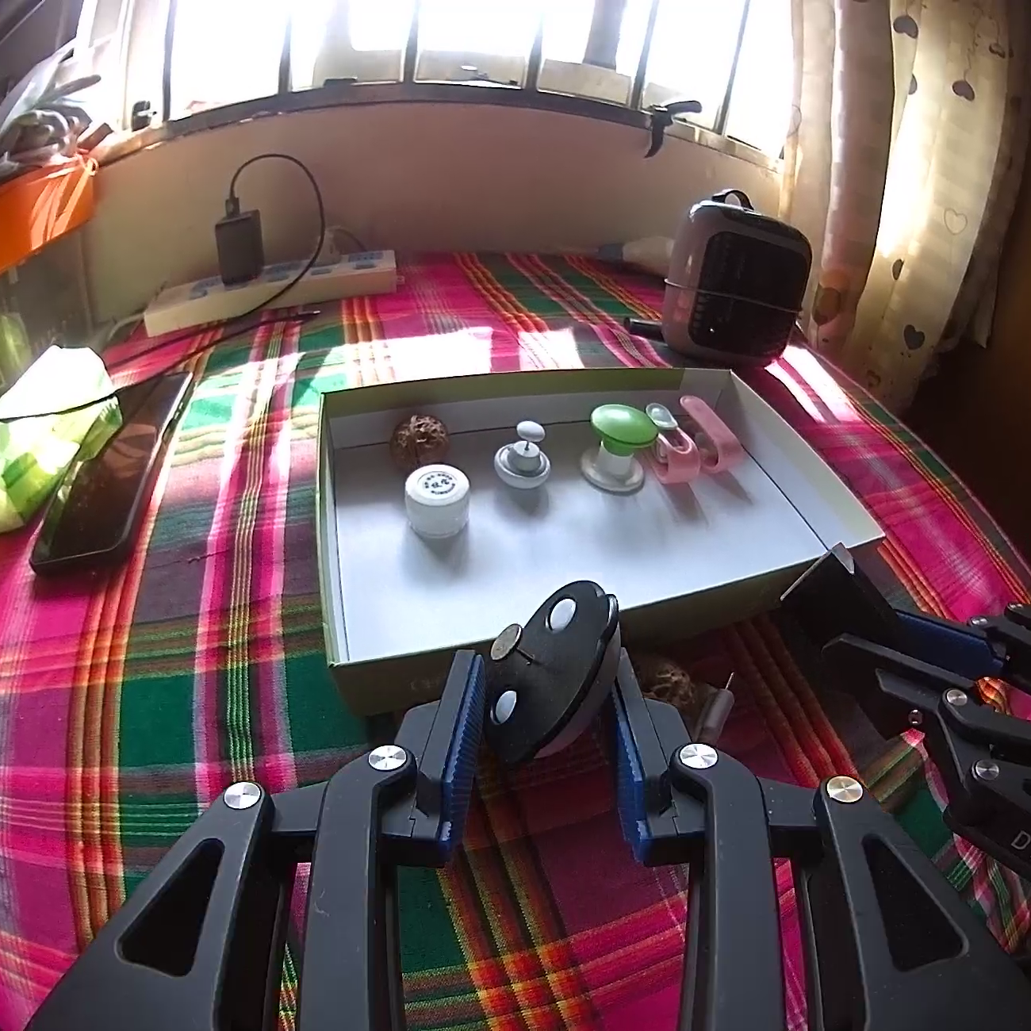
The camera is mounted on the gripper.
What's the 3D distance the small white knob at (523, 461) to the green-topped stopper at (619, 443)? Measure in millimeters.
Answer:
45mm
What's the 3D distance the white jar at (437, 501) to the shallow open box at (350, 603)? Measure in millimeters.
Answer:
53mm
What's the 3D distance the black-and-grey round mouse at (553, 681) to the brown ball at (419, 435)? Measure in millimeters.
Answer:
149mm
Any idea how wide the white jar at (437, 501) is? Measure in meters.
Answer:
About 0.026m across.
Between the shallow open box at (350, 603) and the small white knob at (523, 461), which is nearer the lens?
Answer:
The shallow open box is closest.
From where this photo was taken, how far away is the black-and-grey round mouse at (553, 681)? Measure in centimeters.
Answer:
Somewhere near 10.1cm.
